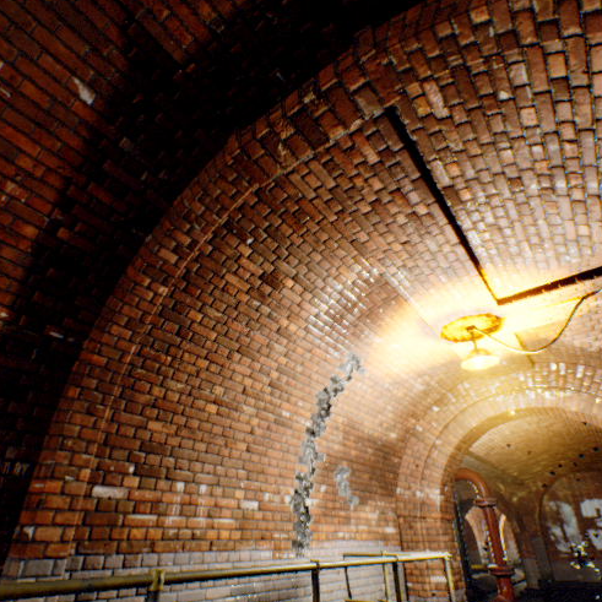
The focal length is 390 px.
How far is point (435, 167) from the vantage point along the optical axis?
3.09m

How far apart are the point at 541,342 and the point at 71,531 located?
5940mm

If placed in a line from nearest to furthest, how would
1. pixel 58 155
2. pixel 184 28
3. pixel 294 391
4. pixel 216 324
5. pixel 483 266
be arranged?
pixel 184 28
pixel 58 155
pixel 216 324
pixel 483 266
pixel 294 391

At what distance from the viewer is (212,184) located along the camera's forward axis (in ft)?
9.13

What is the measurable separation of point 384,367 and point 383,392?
1.83 ft

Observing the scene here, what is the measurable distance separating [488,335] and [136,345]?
4041mm

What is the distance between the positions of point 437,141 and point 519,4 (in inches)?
44.1

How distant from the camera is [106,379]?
2.82 meters

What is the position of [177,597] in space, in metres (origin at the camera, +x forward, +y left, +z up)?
(3.05, 1.02, -2.44)

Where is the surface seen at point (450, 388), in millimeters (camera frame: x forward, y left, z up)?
(6904, -2629, -1552)

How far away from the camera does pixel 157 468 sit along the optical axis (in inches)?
128

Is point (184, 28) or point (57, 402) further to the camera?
point (57, 402)

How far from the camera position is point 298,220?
11.4 ft

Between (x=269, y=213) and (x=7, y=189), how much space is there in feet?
5.89

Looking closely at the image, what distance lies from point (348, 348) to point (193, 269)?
2.40 m

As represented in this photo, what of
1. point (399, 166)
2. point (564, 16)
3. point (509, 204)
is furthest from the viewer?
point (509, 204)

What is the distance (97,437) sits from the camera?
2718 mm

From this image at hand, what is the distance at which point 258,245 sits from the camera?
3.51 metres

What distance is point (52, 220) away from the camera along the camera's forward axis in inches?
103

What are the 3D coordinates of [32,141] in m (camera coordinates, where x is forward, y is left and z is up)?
(2.39, 1.62, 0.95)

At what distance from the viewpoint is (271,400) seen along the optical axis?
4394 millimetres

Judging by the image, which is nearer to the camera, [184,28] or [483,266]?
[184,28]

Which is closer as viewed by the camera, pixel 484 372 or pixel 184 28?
pixel 184 28
